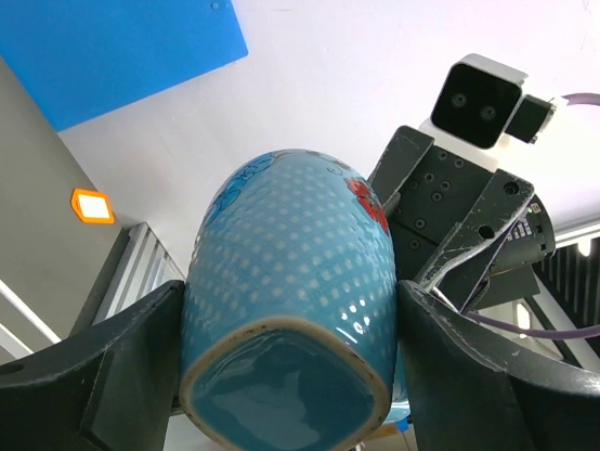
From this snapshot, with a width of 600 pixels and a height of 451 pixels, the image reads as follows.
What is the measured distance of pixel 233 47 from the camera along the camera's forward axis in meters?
0.578

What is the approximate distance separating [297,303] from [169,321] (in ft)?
0.131

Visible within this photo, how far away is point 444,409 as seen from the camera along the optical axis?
0.320ft

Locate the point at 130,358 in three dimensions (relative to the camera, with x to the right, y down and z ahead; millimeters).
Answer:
(-39, 30, 94)

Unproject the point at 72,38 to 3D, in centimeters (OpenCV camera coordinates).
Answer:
(-28.9, -23.7, 52.8)

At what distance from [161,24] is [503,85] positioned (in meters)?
0.459

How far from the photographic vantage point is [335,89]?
0.635m

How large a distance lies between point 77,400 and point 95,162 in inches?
25.60

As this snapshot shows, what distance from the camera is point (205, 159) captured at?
0.684m

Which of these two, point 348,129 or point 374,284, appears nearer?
point 374,284

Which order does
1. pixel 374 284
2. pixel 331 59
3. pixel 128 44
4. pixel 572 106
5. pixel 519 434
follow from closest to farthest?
pixel 519 434 < pixel 374 284 < pixel 128 44 < pixel 331 59 < pixel 572 106

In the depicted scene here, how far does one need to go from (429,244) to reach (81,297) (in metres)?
0.464

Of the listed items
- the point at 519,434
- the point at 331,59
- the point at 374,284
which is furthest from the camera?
the point at 331,59

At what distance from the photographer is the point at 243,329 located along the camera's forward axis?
10.9 centimetres

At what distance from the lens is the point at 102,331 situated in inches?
3.73

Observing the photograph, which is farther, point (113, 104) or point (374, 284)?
point (113, 104)

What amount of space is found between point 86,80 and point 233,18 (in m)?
0.213

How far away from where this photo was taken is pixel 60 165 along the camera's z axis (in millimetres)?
564

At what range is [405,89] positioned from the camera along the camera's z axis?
641mm

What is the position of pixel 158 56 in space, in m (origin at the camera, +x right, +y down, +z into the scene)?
(-0.189, -0.225, 0.562)

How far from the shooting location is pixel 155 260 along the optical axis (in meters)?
0.734

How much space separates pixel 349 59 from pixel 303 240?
1.790 ft
